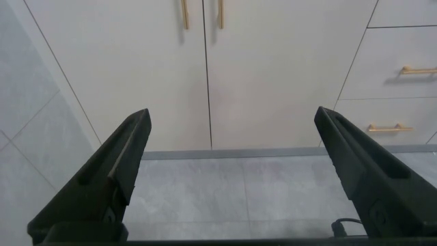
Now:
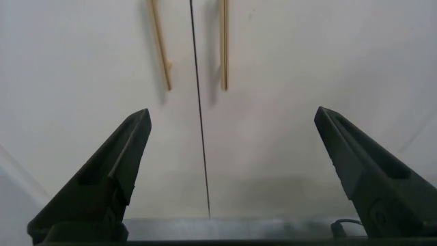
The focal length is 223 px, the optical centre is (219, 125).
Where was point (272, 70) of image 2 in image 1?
[246, 18]
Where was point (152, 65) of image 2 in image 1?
[178, 14]
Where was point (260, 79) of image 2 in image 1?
[239, 24]
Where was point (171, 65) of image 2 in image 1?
[188, 13]
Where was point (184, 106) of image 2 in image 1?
[195, 42]
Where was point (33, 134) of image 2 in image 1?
[101, 62]
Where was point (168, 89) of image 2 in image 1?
[186, 28]
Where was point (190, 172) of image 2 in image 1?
[197, 98]
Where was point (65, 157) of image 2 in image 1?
[117, 82]
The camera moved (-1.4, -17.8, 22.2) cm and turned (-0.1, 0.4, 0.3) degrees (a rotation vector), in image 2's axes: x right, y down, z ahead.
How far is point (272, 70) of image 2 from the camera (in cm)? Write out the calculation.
Same point in image 1: (246, 18)
Lens distortion: small
Corrected for the turn = (246, 18) rotated by (0.1, -0.4, -0.3) degrees = (244, 17)
Shift in y = 17 - 70 = -53 px
Pixels from centre = 17 - 125 = -108 px
Depth = (focal length · move down - pixels from centre · move ahead) / shift = (223 · (-17.8) - (-108) · 22.2) / (-53) = (-3969.4 - (-2397.6)) / (-53) = -1571.8 / (-53) = 29.7 cm
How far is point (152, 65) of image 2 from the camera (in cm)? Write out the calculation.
Same point in image 1: (178, 14)
Lens distortion: small
Corrected for the turn = (178, 14) rotated by (0.1, -0.4, -0.3) degrees = (176, 14)
Shift in y = 14 - 65 = -51 px
Pixels from centre = 14 - 125 = -111 px
Depth = (focal length · move down - pixels from centre · move ahead) / shift = (223 · (-17.8) - (-111) · 22.2) / (-51) = (-3969.4 - (-2464.2)) / (-51) = -1505.2 / (-51) = 29.5 cm
